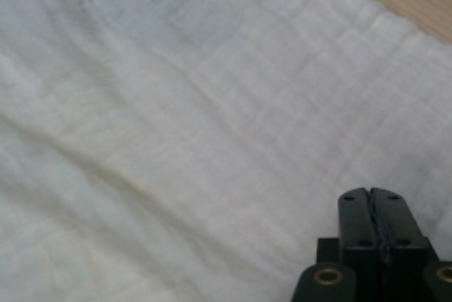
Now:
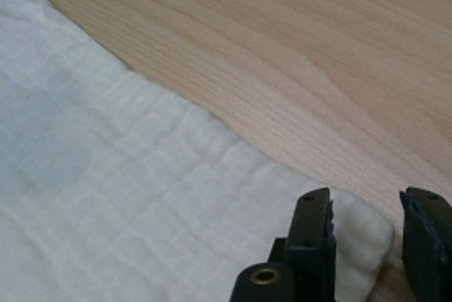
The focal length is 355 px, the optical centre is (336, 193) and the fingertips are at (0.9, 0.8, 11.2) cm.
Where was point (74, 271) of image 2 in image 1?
[244, 117]
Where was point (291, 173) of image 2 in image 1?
[440, 44]
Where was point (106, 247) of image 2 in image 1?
[272, 100]
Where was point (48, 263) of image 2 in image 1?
[217, 105]
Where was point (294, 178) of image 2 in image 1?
[444, 48]
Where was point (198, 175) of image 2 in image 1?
[349, 39]
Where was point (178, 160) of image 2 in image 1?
[328, 24]
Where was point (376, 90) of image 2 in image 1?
out of view
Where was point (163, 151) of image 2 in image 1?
[312, 13]
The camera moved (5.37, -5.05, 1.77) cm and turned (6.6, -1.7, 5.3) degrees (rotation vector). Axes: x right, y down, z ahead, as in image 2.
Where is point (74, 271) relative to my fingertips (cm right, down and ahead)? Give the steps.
Match in image 1: (244, 117)
Lens distortion: small
Corrected for the turn = (244, 117) rotated by (-6.6, 1.7, -5.3) degrees = (252, 167)
Parallax in x = 252 - 74 = 178 px
Pixels from centre = 252 - 336 = -84 px
Depth = (focal length * move right - pixels from centre * move ahead) / parallax = (355 * 5.37 - (-84) * 1.77) / 178 = (1906.35 - (-148.68)) / 178 = 2055.03 / 178 = 11.5 cm
Right of the camera = (x - centre x) * depth / focal length = (74 - 336) * 11.5 / 355 = -8.5 cm
Down from the camera = (y - centre y) * depth / focal length = (271 - 193) * 11.5 / 355 = 2.5 cm
From the fingertips = (right, down, depth) - fingertips = (-8.5, 2.5, 11.5) - (0.9, 0.8, 11.2) = (-9.4, 1.7, 0.3) cm
If I closed now, would that point be between the fingertips? no
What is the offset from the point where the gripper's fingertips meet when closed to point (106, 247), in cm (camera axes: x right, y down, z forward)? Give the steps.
Match in image 1: (272, 100)
Lens distortion: small
Corrected for the turn = (272, 100) rotated by (-6.6, 1.7, -5.3) degrees = (278, 149)
Parallax in x = 278 - 106 = 172 px
Pixels from centre = 278 - 336 = -58 px
Depth = (focal length * move right - pixels from centre * move ahead) / parallax = (355 * 5.37 - (-58) * 1.77) / 172 = (1906.35 - (-102.66)) / 172 = 2009.01 / 172 = 11.7 cm
Right of the camera = (x - centre x) * depth / focal length = (106 - 336) * 11.7 / 355 = -7.6 cm
Down from the camera = (y - centre y) * depth / focal length = (247 - 193) * 11.7 / 355 = 1.8 cm
From the fingertips = (right, down, depth) - fingertips = (-7.6, 1.8, 11.7) - (0.9, 0.8, 11.2) = (-8.5, 1.0, 0.5) cm
If I closed now, would that point be between the fingertips? no
